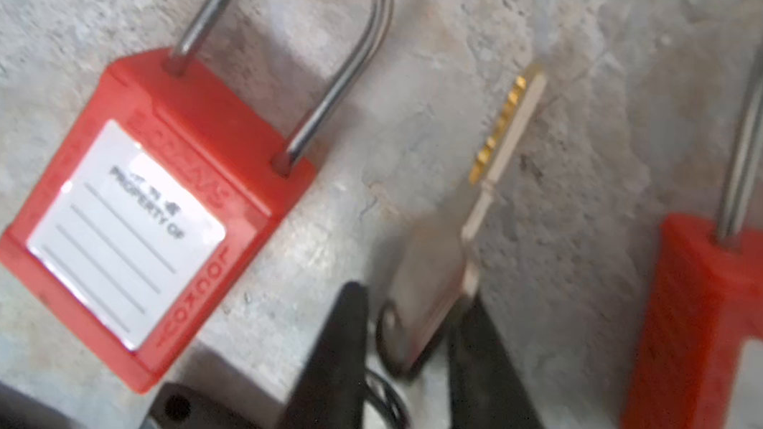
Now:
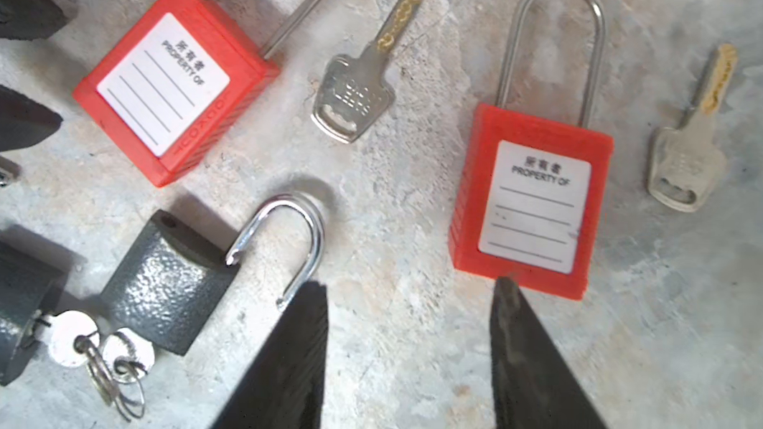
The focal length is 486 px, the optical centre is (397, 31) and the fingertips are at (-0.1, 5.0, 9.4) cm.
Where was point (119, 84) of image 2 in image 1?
[58, 238]
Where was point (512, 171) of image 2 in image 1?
out of view
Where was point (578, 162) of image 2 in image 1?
out of view
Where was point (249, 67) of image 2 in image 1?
[250, 207]
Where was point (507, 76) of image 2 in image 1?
[740, 187]
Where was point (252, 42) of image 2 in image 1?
[267, 129]
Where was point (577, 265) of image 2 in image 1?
out of view
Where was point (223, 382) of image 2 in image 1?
out of view
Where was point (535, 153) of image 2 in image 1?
out of view
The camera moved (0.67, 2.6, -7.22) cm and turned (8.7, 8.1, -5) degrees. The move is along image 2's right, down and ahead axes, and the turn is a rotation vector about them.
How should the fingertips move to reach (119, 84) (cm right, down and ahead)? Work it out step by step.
Same point in image 1: (58, 238)
Lens distortion: small
With the camera's turn undone = (58, 238) rotated by (-8.7, -8.1, 5) degrees = (-118, 325)
Shift in y = 325 − 84 = 241 px
Pixels from centre = 325 − 31 = 294 px
Depth = (focal length × move down − pixels from centre × move ahead) / shift = (486 × 2.6 − 294 × (-7.22)) / 241 = (1263.6 − (-2122.68)) / 241 = 3386.28 / 241 = 14.1 cm
Right of the camera = (x − centre x) × depth / focal length = (119 − 397) × 14.1 / 486 = -8.1 cm
Down from the camera = (y − centre y) × depth / focal length = (84 − 31) × 14.1 / 486 = 1.5 cm
Offset = (right, down, depth) − fingertips = (-8.1, 1.5, 14.1) − (-0.1, 5.0, 9.4) = (-8.0, -3.5, 4.7) cm
Between the fingers? no
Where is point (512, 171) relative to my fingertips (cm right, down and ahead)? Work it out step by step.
Same point in image 1: out of view, so can't triangulate
Depth ≈ 14.0 cm
Right of the camera ≈ 3.3 cm
Down from the camera ≈ 3.8 cm
Offset = (right, down, depth) − fingertips = (3.3, 3.8, 14.0) − (-0.1, 5.0, 9.4) = (3.4, -1.2, 4.6) cm
Between the fingers? no
